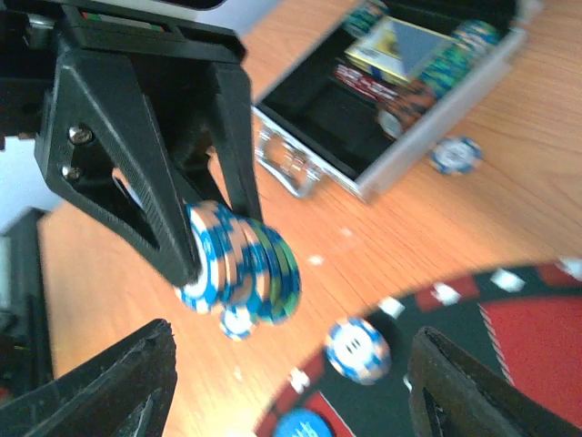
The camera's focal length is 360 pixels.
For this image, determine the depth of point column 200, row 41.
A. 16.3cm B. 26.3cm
A
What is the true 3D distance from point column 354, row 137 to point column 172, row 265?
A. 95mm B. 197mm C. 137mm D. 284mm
D
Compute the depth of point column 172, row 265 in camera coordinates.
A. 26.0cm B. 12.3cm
B
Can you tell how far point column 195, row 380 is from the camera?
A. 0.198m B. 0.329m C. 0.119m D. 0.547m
B
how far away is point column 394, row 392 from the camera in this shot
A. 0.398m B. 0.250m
B
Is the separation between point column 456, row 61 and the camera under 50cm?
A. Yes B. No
A
